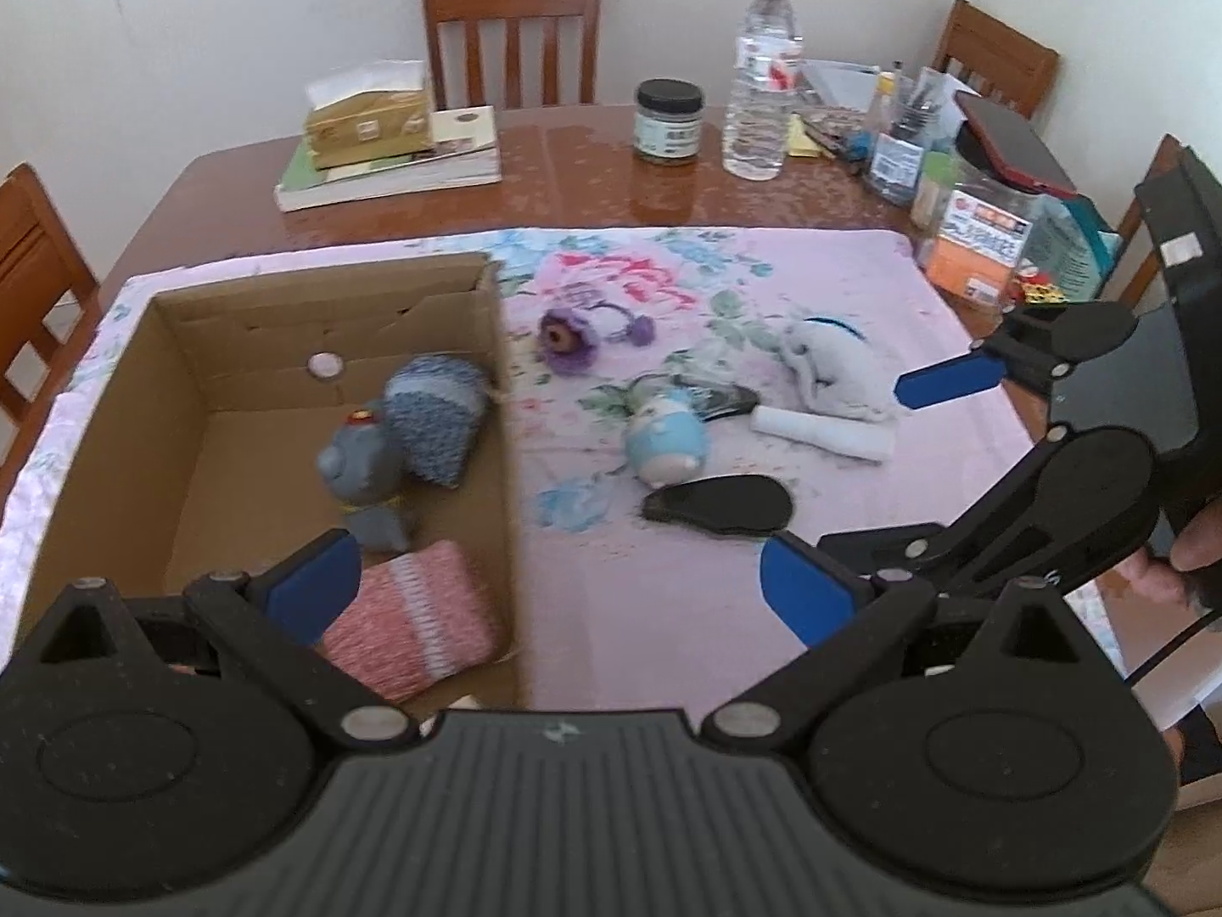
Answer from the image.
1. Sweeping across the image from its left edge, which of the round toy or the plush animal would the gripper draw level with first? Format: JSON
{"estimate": "the plush animal"}
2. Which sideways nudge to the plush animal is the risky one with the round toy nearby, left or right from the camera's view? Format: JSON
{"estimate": "right"}
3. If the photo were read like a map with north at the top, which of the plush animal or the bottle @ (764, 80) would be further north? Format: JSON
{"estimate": "the bottle"}
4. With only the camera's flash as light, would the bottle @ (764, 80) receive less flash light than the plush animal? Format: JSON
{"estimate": "yes"}
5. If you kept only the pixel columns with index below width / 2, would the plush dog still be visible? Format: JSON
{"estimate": "no"}
